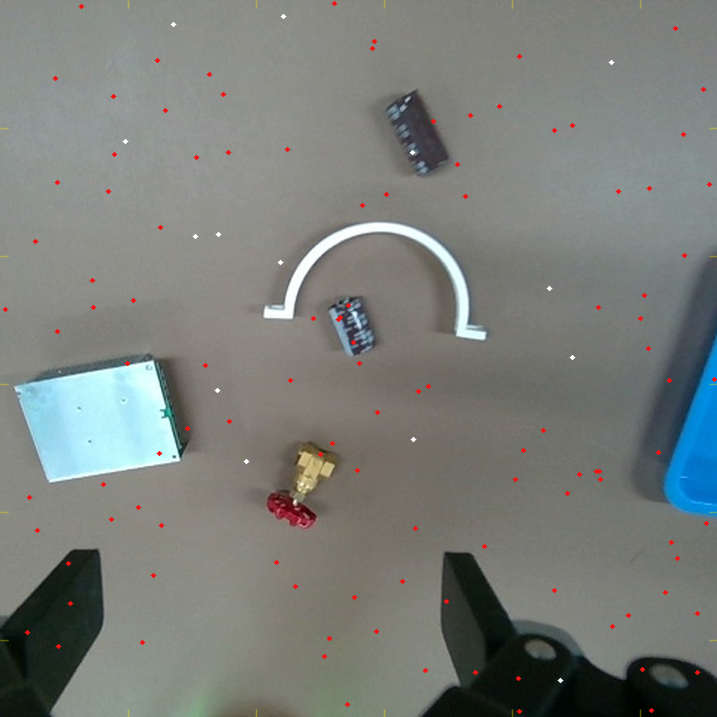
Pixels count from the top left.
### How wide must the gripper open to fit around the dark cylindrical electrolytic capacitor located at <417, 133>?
I'd say 3.0 centimetres.

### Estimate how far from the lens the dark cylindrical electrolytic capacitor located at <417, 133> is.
About 46.6 centimetres.

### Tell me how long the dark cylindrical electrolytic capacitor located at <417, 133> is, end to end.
6.2 centimetres, roughly.

